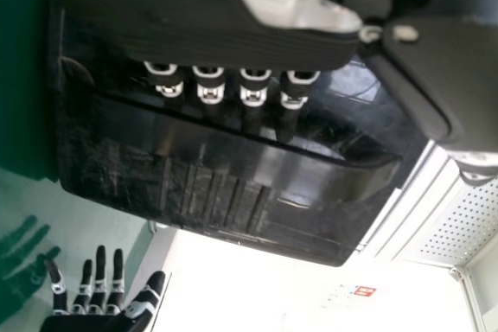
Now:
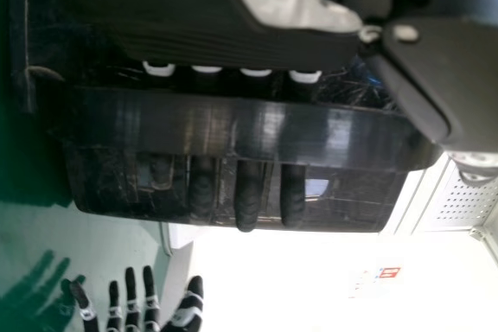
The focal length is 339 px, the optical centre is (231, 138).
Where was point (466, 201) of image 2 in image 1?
[452, 239]
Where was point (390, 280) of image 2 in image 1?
[364, 298]
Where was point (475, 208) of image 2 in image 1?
[459, 249]
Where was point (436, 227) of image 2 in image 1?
[417, 259]
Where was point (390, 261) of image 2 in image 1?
[367, 281]
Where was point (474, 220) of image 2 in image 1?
[456, 260]
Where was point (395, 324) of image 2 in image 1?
out of view
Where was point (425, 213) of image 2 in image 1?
[409, 243]
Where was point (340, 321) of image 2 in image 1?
[307, 328]
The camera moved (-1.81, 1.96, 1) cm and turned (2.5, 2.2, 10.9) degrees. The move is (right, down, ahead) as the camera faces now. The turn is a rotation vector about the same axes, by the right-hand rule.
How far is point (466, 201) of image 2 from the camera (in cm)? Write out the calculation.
In image 1: (452, 239)
Lens distortion: too large to triangulate
Depth by eye ≈ 63.2 cm
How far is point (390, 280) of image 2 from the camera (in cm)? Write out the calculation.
In image 1: (364, 298)
Lens distortion: too large to triangulate
Depth by eye ≈ 81.9 cm
